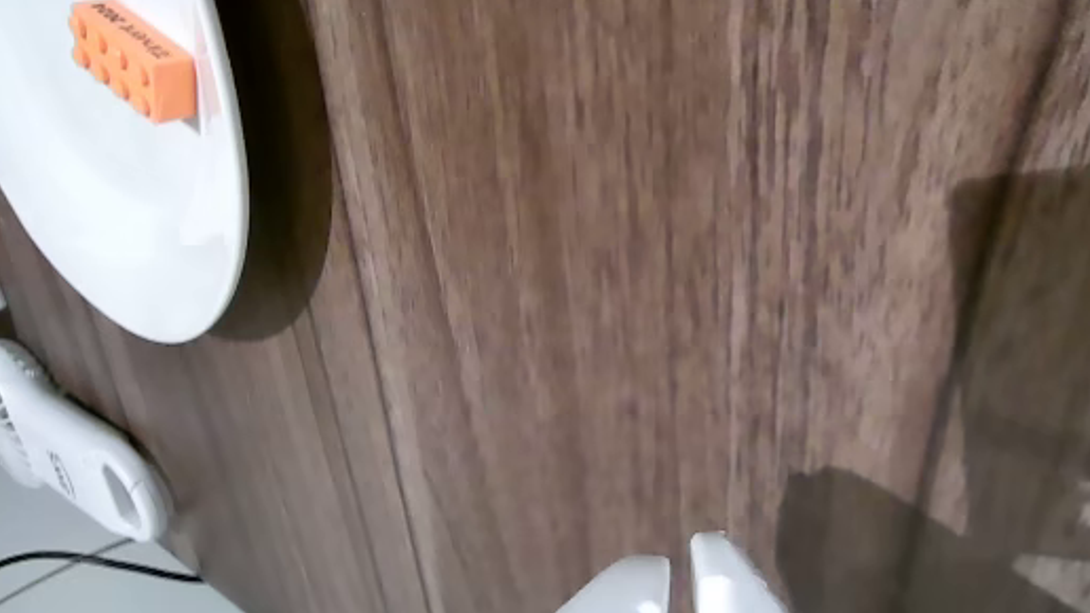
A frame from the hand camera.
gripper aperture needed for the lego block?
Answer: Approximately 1.9 cm
